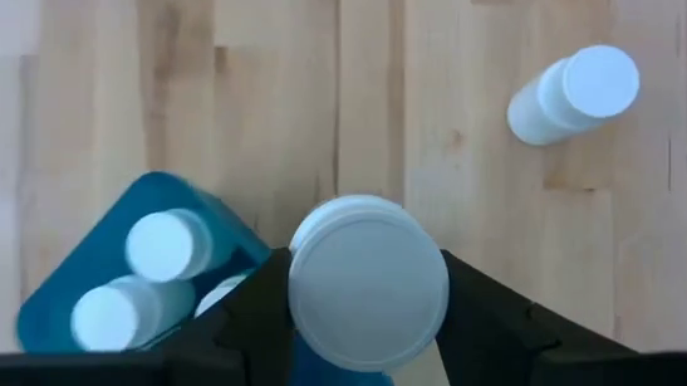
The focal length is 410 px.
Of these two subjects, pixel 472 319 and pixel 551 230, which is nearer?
pixel 472 319

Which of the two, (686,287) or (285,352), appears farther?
(686,287)

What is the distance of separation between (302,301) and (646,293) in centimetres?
26.5

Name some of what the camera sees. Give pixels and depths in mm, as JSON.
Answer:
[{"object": "white pill bottle", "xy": [368, 281], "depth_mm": 91}, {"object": "basket", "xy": [72, 297], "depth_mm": 216}]

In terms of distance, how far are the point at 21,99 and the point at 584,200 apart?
395 millimetres

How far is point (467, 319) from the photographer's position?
0.269 feet

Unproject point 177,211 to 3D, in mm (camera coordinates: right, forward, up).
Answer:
(-88, 210, -10)

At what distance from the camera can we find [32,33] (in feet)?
0.93

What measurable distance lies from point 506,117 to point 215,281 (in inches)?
8.70

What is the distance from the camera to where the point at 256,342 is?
2.65 inches

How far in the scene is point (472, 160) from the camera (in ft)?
0.88

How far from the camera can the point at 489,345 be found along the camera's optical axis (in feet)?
0.24

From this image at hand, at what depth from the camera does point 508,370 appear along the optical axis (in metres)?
0.07

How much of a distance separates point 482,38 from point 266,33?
0.14m

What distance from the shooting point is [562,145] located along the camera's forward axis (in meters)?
0.27

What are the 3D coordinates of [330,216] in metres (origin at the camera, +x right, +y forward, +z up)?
(-0.003, 0.095, -0.006)

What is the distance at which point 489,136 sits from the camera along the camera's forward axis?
10.61 inches
